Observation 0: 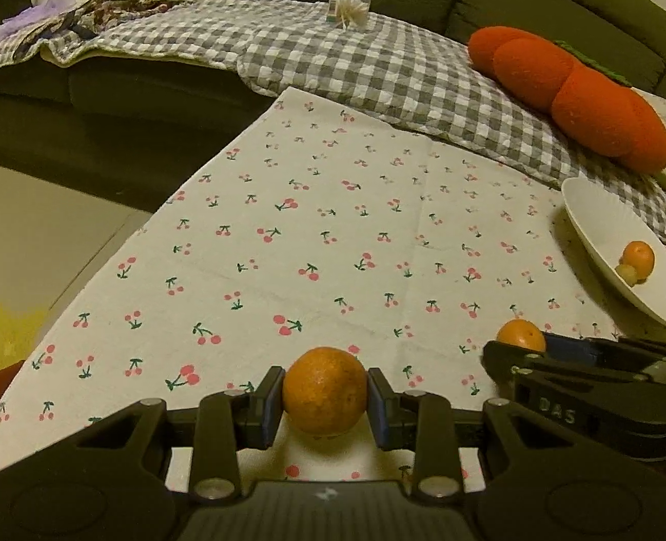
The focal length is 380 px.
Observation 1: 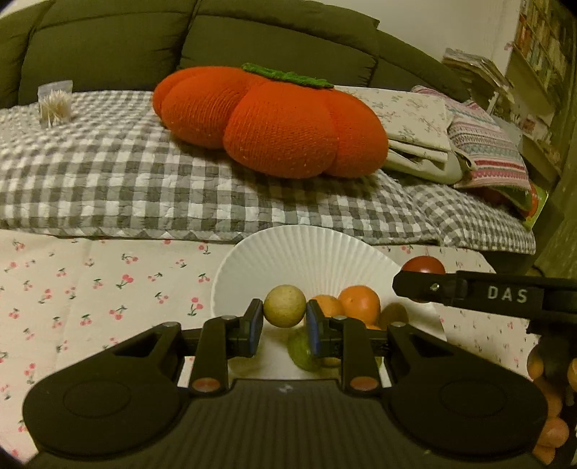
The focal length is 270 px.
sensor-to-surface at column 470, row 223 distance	17.9 inches
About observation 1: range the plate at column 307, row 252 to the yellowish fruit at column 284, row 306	5.1 inches
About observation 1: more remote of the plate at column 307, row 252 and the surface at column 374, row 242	the surface at column 374, row 242
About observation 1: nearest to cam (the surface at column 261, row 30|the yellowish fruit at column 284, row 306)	the yellowish fruit at column 284, row 306
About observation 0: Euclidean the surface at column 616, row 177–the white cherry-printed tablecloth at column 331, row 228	17.9 inches
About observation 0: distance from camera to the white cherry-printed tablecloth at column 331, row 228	11.3 inches
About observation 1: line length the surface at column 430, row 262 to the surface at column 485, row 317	9.4 inches
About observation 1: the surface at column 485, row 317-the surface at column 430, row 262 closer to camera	the surface at column 430, row 262
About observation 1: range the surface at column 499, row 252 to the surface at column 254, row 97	25.0 inches
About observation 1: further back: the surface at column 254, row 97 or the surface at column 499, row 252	the surface at column 499, row 252
